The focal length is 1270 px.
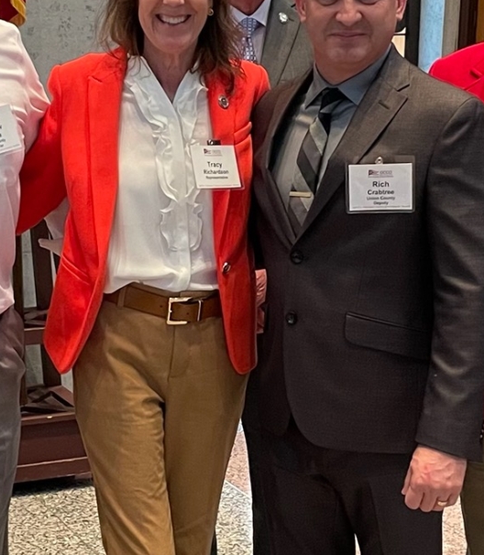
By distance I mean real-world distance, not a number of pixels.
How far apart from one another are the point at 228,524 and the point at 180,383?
2.00 meters

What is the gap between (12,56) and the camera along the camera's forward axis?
2393 mm

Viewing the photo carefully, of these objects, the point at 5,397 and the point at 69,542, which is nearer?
the point at 5,397

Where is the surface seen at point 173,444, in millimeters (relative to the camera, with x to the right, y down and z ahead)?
(-127, 313, 2350)

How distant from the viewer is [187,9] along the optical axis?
2.25 m

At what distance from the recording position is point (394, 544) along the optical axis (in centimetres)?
227

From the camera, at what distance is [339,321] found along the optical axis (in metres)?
2.20

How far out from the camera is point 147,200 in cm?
228

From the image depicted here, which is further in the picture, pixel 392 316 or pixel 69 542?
pixel 69 542

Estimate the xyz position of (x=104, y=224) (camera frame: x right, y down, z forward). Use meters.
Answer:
(-0.24, -0.09, 2.25)

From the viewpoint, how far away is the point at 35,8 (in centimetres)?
452

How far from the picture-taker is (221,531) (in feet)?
13.6

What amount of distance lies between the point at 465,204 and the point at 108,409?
730 millimetres

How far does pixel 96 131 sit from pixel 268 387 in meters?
0.57

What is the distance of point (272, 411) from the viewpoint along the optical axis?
2.34m

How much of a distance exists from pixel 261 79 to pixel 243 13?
50cm

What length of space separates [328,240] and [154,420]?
46cm

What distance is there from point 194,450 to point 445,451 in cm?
48

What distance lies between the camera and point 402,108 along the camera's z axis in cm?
219

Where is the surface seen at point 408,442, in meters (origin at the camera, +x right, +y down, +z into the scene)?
(0.29, 0.29, 2.23)
